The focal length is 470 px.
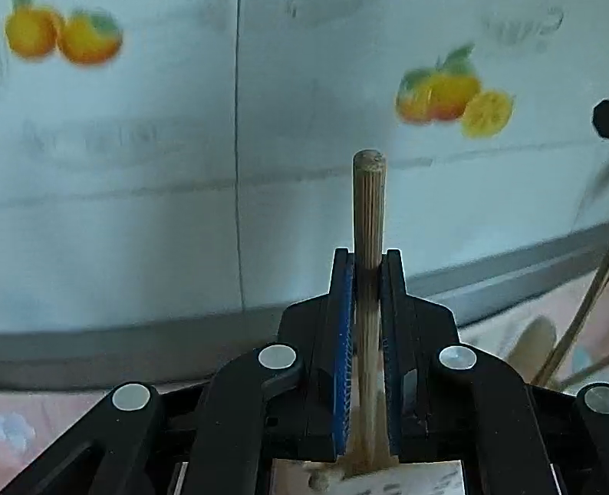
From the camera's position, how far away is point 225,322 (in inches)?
13.39

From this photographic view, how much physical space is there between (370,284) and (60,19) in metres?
0.194

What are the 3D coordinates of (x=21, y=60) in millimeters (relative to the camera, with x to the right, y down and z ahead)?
(-150, -85, 198)

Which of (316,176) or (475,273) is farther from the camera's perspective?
(475,273)

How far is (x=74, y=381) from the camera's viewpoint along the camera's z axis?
1.012 feet

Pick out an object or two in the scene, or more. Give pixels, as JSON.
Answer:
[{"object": "wooden chopstick", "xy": [368, 217]}]

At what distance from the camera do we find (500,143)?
0.326m

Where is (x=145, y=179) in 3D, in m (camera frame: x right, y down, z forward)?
(-0.093, -0.036, 0.262)

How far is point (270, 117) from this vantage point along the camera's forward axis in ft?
0.856

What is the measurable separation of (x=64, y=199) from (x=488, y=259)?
0.342 meters

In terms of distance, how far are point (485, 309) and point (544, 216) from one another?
0.338 feet

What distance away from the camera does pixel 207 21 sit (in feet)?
0.710

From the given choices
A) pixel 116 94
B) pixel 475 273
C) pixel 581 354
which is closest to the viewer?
pixel 116 94

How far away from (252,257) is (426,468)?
175 mm

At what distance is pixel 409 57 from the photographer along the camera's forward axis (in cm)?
26.0

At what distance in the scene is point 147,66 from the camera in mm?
222

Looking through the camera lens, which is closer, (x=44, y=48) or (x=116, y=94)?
(x=44, y=48)

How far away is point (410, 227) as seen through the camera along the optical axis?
0.349m
